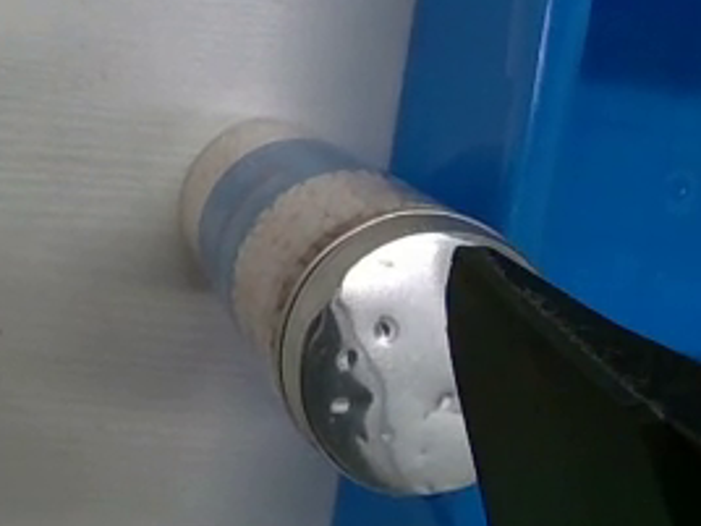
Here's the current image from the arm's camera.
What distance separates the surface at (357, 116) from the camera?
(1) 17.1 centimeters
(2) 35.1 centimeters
(2)
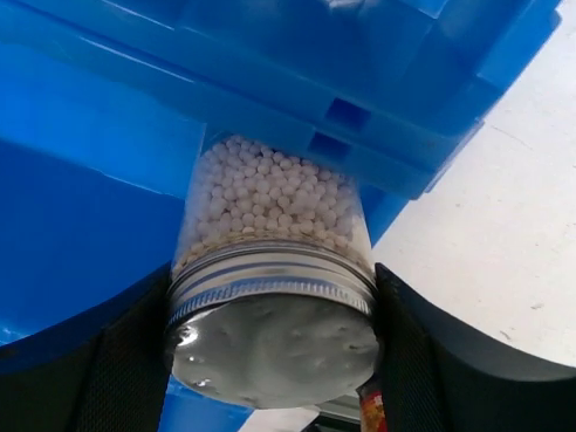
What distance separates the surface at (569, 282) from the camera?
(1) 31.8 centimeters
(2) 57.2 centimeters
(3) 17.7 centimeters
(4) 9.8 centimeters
(1)
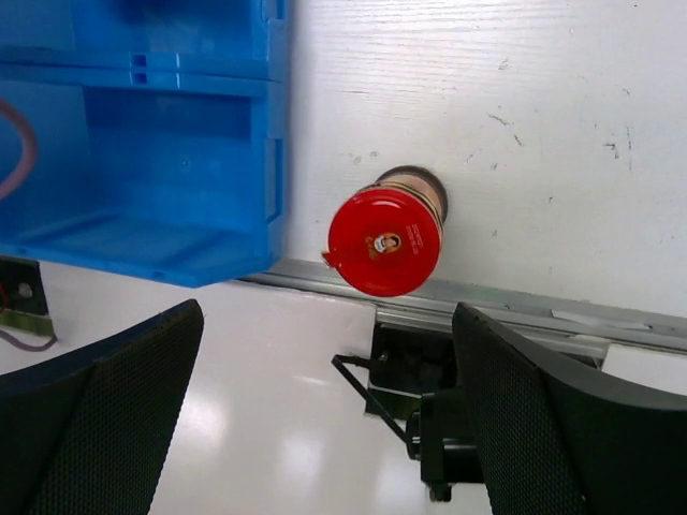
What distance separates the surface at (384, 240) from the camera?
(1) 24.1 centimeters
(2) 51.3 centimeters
(1)
